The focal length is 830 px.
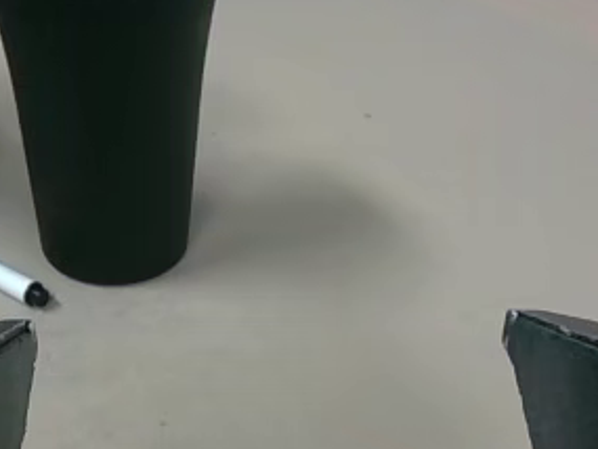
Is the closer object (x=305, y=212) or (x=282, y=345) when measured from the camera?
(x=282, y=345)

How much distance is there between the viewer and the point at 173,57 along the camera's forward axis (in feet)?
0.819

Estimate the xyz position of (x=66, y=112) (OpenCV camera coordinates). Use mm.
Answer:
(-71, -34, 247)

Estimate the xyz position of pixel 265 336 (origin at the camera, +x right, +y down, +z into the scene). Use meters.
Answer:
(-0.011, 0.037, 0.275)

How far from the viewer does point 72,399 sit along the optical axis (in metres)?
0.240

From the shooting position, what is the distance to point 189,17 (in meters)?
0.248

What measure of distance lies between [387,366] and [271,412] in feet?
0.144

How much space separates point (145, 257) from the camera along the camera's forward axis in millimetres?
286

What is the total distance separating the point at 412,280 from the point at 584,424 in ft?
0.734

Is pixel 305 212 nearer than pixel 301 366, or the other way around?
pixel 301 366

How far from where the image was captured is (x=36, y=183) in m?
0.273

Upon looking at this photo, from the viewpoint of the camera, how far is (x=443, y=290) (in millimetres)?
309

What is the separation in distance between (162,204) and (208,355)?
5.4 centimetres

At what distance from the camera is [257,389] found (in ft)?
0.828

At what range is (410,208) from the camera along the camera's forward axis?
35.6 cm

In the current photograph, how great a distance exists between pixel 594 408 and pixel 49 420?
18.0cm

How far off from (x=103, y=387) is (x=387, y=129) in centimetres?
22.4

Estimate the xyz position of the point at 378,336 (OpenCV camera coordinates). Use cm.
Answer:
(2.6, 3.7, 28.1)

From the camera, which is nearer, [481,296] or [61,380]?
[61,380]

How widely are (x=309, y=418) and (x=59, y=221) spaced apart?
0.106 m

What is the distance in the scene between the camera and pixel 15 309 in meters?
0.275
